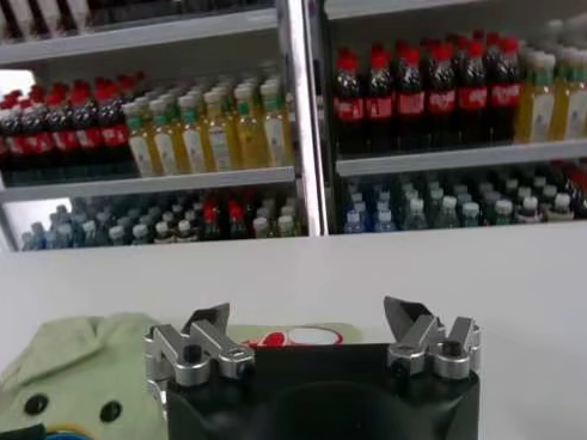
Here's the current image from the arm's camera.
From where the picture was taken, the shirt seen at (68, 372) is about 27.6cm away.
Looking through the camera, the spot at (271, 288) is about 40.0cm away.
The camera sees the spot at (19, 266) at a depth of 51.5cm.
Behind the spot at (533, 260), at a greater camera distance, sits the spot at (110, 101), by 63.5cm.
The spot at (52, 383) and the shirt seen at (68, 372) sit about 1.1cm from each other.
